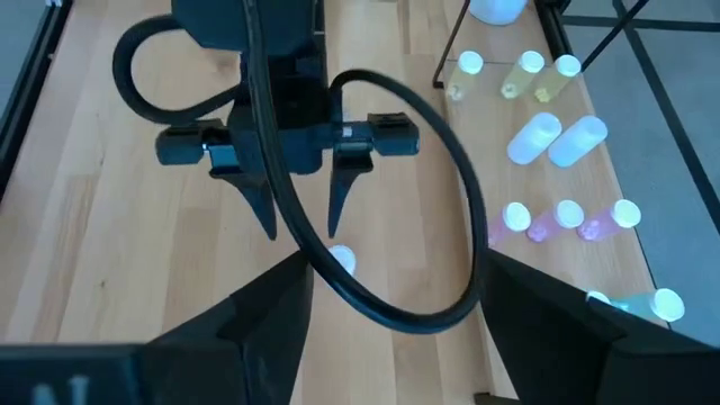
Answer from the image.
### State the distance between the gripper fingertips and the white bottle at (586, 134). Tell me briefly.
0.374 m, roughly.

